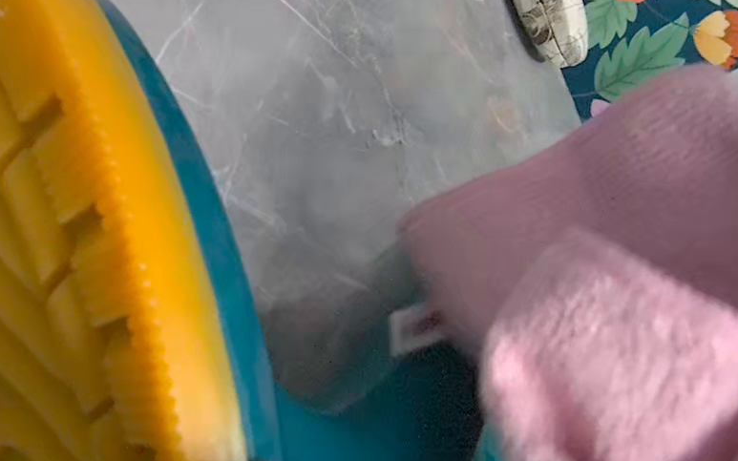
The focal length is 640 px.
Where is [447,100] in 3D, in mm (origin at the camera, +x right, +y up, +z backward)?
(37, 66, -352)

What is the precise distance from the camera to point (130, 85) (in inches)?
3.16

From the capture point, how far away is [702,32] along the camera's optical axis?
0.556 meters

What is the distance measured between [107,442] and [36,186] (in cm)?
3.2

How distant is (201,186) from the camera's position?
0.284 ft

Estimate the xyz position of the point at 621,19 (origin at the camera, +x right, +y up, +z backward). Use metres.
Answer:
(0.199, 0.167, -0.576)

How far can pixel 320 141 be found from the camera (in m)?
0.252

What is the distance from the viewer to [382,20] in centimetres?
31.5

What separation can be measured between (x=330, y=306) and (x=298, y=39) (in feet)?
0.327

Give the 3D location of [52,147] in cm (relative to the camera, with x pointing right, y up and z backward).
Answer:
(-4.1, 1.0, -7.6)

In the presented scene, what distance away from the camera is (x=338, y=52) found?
0.903ft

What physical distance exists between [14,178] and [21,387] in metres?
0.029

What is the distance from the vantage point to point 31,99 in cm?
7.6

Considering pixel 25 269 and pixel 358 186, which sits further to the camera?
pixel 358 186

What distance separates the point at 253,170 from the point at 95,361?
143 mm

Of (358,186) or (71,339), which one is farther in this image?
(358,186)

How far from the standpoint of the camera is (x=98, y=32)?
3.14 inches

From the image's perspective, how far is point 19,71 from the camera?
7.7 cm

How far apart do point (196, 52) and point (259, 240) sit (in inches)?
2.49

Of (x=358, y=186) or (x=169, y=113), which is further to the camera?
(x=358, y=186)

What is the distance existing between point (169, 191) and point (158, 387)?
0.075 feet
